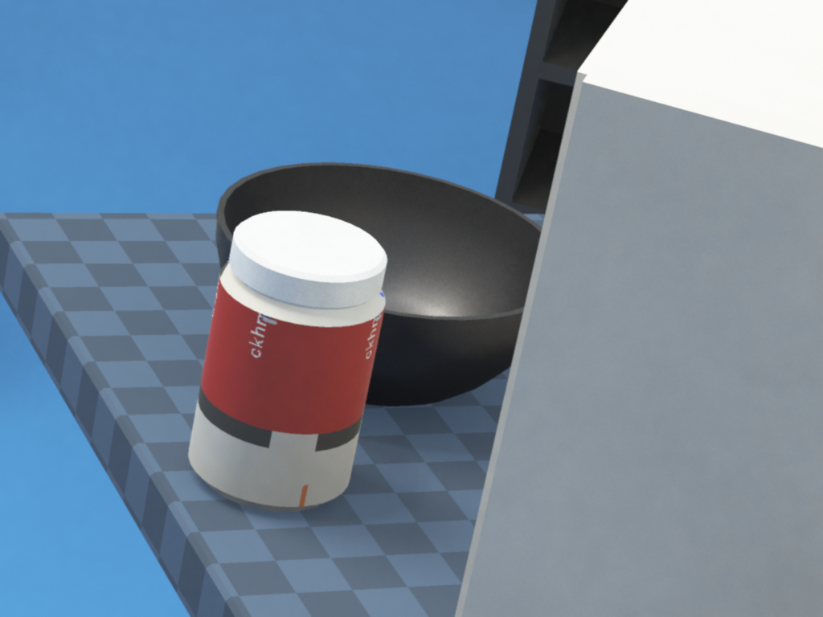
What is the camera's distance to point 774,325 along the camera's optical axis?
925 mm

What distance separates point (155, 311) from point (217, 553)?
0.679ft

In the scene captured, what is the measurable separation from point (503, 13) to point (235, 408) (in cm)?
281.1

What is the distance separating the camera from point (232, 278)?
1181mm

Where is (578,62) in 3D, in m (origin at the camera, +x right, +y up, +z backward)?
(0.161, 0.238, -2.907)

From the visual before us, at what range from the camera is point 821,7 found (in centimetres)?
102.2

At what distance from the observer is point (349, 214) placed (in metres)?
1.38

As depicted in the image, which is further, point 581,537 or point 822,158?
point 581,537

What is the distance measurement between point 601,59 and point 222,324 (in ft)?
0.96

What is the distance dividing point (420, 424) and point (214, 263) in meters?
0.16

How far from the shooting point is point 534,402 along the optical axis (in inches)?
37.65

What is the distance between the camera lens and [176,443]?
1.24 metres

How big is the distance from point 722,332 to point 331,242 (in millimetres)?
290

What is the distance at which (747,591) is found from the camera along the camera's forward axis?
96.1 cm

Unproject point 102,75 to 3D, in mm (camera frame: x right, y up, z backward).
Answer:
(-360, 272, -3501)

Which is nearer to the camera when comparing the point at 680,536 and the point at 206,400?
the point at 680,536

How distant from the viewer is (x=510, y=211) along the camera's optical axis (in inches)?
53.52

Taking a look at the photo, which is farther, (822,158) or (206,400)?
(206,400)

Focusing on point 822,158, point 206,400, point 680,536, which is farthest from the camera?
point 206,400

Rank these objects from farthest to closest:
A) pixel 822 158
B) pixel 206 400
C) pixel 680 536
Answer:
pixel 206 400 → pixel 680 536 → pixel 822 158

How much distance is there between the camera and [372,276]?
117.2 centimetres

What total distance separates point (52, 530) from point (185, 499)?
1.38 m

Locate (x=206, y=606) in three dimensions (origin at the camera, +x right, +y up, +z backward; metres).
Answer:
(-0.079, -0.115, -1.160)
